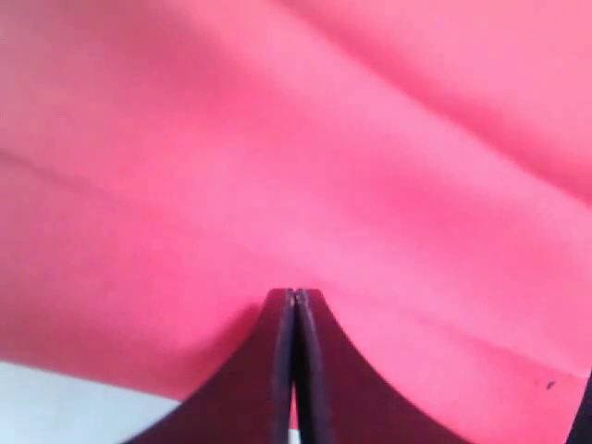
1. From where this photo was taken, how far away is the spot at (334, 104), in cm?
12.7
2. Does the spot at (121, 313) sit beyond the 6 cm mark from the camera? Reply YES or NO.
YES
3. If I'm looking through this camera, how far away is the spot at (57, 238), in cm?
11.1
4. Check: the spot at (222, 111) nearer than 9 cm to camera? Reply YES or NO.
NO
